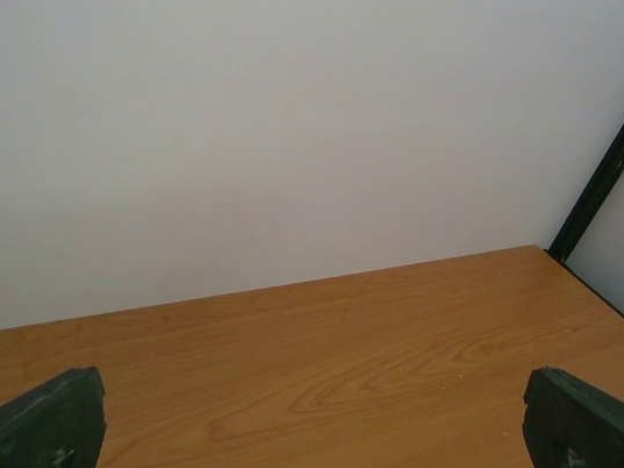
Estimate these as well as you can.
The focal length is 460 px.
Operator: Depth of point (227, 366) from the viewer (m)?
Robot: 0.548
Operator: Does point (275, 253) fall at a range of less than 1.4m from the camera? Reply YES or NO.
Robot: YES.
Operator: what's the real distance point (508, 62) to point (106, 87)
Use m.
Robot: 0.474
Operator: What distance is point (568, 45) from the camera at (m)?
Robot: 0.596
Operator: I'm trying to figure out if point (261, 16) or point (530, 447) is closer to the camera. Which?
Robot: point (530, 447)
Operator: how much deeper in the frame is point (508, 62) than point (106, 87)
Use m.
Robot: 0.161
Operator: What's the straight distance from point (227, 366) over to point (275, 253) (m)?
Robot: 0.164
